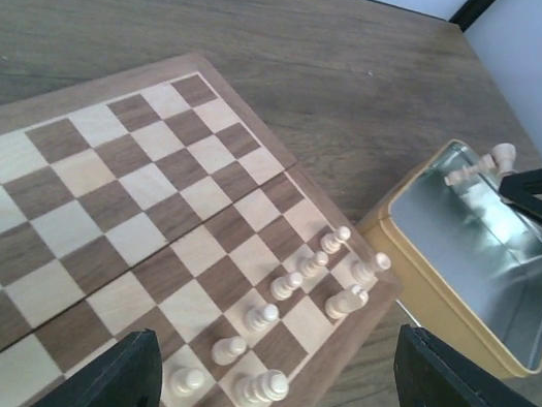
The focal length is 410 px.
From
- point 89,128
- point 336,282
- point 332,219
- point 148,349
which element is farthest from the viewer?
point 332,219

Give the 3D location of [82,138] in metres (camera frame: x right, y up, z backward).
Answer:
(-0.133, 0.046, -0.286)

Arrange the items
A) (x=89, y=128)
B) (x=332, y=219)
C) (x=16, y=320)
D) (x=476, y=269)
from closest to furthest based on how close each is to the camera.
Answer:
(x=16, y=320) → (x=89, y=128) → (x=332, y=219) → (x=476, y=269)

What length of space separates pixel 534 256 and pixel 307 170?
0.296 m

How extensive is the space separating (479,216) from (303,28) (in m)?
0.321

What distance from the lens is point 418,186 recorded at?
1.510 ft

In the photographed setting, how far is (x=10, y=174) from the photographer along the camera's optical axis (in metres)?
0.253

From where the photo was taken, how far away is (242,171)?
33.1cm

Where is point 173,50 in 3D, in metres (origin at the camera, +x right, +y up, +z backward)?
(-0.097, 0.153, -0.404)

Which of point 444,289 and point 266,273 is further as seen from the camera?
point 444,289

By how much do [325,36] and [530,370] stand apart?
1.438 feet

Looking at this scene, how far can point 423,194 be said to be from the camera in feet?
1.497

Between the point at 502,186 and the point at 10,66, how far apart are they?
39.8 centimetres

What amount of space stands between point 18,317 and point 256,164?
0.199 m

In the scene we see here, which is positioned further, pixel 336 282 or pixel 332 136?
pixel 332 136

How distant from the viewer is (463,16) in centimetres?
77.6

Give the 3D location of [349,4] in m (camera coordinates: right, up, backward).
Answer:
(0.119, 0.301, -0.608)

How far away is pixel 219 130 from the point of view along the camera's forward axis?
343 mm

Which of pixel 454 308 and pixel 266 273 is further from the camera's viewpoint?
pixel 454 308

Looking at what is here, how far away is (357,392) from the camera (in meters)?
0.307

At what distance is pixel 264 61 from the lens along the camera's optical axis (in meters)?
0.456

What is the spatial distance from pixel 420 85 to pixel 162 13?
1.200 feet

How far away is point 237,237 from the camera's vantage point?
0.984 feet
